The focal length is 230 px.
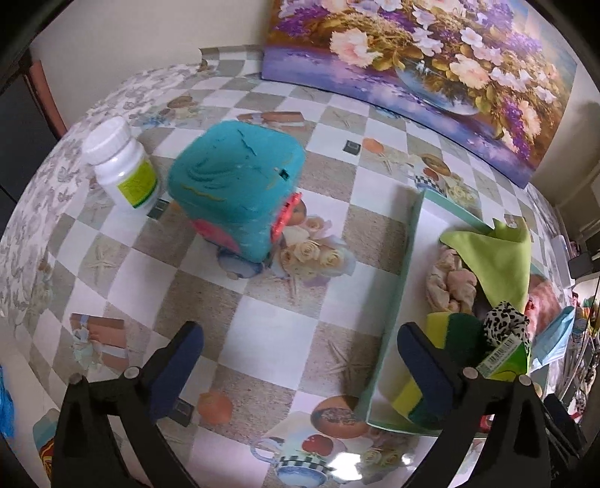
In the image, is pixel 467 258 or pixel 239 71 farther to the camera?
pixel 239 71

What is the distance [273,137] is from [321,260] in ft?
0.371

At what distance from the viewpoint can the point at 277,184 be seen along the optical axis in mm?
132

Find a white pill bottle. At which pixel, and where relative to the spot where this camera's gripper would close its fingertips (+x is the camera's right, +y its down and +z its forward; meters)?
(122, 165), offset (-0.159, -0.118, 0.020)

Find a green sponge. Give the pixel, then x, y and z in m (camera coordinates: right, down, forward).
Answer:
[461, 345], at (0.123, 0.066, 0.133)

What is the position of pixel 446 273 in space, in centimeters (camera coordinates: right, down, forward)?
(14.3, 1.5, 19.0)

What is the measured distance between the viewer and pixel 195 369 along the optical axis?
161 millimetres

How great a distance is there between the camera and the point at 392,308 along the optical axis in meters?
0.182

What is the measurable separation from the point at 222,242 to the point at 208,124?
21.1cm

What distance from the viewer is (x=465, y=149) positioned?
0.317m

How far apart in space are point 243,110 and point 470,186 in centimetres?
36.5

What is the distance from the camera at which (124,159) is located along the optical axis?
0.149 meters

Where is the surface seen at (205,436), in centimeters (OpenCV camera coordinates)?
(-7.8, 14.9, 13.8)

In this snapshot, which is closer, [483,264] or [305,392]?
[305,392]

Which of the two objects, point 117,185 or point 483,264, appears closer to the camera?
point 117,185

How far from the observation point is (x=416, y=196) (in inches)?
9.80

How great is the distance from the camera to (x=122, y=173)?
0.154 m

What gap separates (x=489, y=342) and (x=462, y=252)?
104mm

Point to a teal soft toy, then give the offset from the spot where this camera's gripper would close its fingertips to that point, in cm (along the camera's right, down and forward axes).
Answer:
[236, 195], offset (-3.5, -7.0, -0.6)

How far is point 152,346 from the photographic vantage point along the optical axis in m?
0.162
